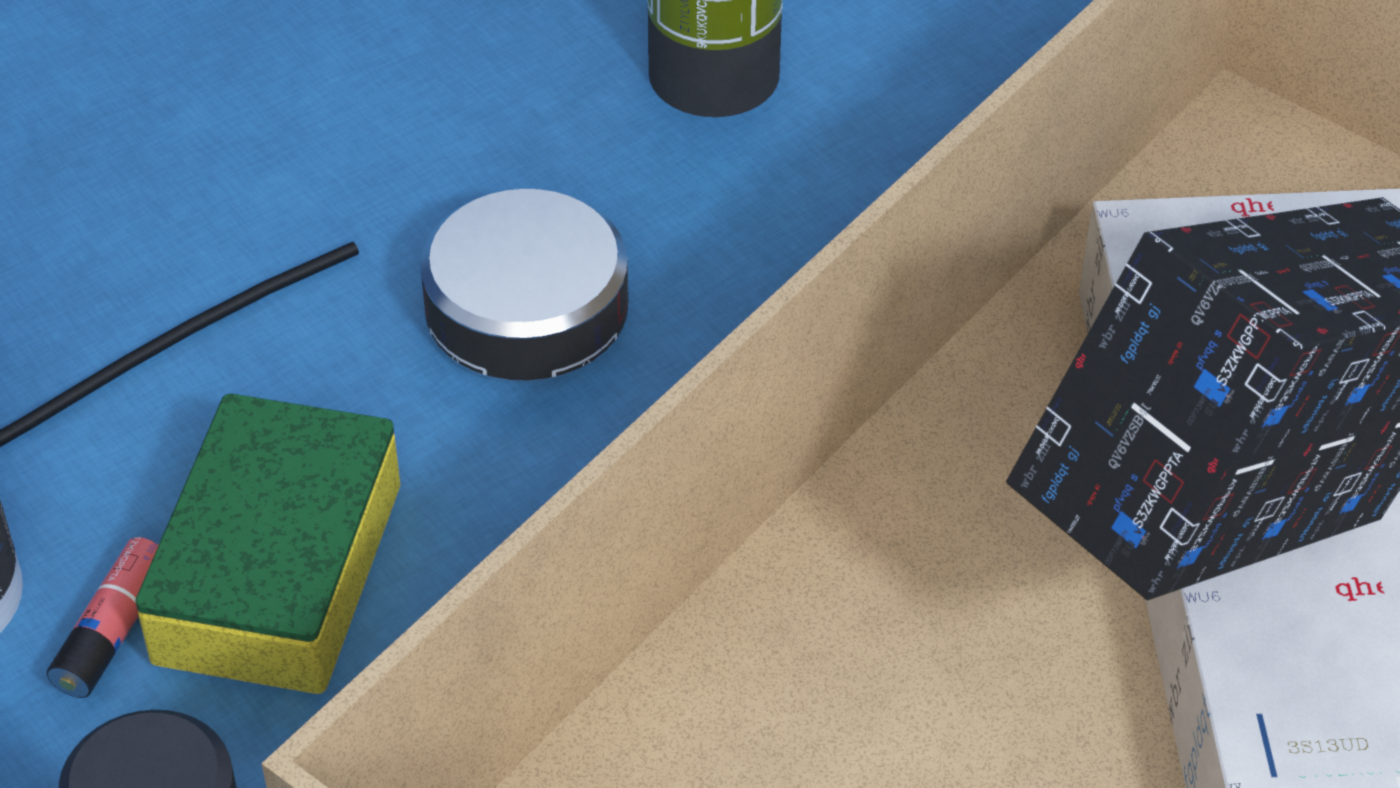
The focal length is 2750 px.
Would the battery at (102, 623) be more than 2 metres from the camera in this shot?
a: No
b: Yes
a
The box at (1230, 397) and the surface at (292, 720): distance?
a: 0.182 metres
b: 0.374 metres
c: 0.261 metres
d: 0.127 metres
b
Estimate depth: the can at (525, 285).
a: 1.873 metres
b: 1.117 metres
b
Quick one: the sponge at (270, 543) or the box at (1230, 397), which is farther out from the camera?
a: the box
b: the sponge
b
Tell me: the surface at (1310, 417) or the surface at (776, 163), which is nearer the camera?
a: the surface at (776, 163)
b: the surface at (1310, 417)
b
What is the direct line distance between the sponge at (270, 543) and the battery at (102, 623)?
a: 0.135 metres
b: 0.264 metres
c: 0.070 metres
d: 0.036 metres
c
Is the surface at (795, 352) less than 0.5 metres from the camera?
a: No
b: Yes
a
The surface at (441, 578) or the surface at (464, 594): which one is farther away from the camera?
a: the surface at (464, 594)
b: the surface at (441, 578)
b
